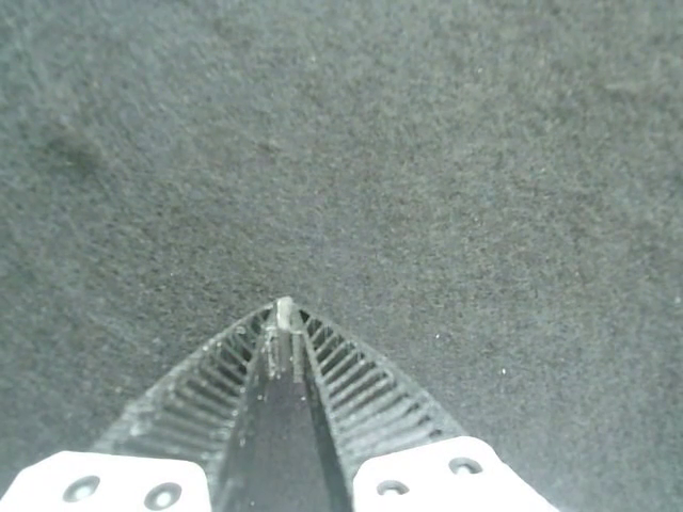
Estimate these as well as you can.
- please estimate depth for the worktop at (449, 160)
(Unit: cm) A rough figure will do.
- ~13 centimeters
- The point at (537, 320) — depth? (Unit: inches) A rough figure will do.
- ~5 inches
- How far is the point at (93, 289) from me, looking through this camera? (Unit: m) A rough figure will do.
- ~0.12 meters
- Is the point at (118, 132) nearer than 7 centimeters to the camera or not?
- no
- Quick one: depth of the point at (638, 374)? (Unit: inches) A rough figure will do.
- ~5 inches
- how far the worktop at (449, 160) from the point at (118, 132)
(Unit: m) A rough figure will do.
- ~0.08 meters
